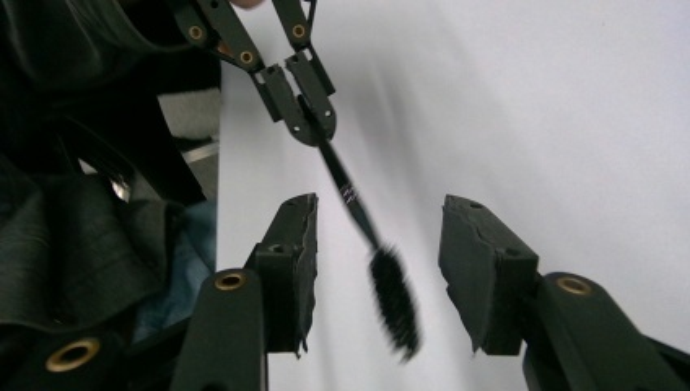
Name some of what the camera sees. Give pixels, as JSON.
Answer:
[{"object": "brush", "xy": [383, 272]}]

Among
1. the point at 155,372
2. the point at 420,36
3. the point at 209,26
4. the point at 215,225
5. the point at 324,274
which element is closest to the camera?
the point at 155,372

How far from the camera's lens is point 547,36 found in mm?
261

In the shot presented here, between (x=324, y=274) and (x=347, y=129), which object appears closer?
(x=324, y=274)

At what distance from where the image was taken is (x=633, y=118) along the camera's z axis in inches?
8.08

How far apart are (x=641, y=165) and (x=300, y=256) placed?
207 mm

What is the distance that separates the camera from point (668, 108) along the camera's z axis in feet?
0.66

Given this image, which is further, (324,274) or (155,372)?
(324,274)

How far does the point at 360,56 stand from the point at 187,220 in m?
0.24

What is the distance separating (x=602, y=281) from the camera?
16.6cm

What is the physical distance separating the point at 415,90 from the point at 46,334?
0.986ft

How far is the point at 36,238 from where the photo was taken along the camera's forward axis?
249 mm

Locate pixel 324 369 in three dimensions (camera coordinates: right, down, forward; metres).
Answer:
(-0.010, 0.091, 0.184)

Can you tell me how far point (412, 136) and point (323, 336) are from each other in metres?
0.14

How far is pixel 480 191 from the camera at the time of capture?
8.29 inches

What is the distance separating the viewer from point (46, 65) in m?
0.27

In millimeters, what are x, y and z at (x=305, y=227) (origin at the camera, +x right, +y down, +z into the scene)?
(-9, 8, 85)

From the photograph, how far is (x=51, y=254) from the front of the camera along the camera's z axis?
0.26 m
